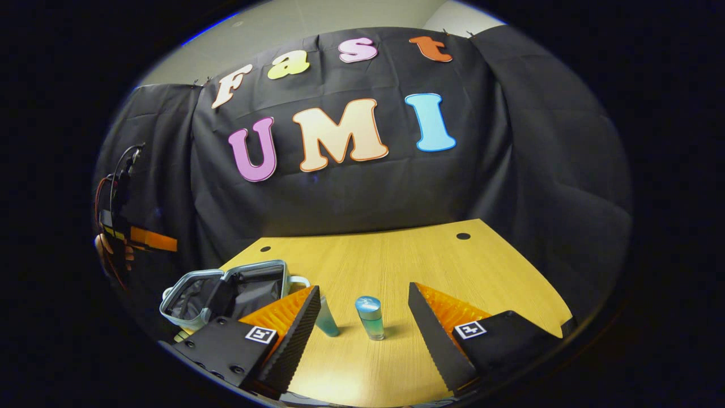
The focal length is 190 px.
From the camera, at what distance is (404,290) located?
42.4 centimetres

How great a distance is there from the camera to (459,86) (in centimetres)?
59.4

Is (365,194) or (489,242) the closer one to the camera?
(489,242)

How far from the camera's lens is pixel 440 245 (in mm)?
599

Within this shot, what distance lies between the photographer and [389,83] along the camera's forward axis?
25.41 inches

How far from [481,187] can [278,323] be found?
2.922 ft

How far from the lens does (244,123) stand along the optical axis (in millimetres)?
714

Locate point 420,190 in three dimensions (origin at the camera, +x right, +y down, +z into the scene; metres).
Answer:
(0.246, -0.092, 0.733)

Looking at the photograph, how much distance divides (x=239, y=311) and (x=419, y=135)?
0.96 metres

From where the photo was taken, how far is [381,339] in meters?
0.28

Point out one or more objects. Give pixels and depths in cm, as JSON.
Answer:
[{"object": "small upright bottle", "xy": [370, 317], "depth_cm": 23.9}, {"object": "teal tube", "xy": [327, 322], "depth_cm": 27.3}]

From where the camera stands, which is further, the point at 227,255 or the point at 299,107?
the point at 227,255

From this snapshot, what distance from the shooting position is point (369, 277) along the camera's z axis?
50.8cm

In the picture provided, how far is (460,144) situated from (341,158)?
1.723 ft

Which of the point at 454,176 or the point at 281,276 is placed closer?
the point at 281,276

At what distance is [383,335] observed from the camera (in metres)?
0.28

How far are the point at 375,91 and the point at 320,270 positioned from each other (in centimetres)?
87.0

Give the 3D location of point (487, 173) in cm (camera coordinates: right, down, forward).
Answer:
(58.3, -19.3, 68.1)
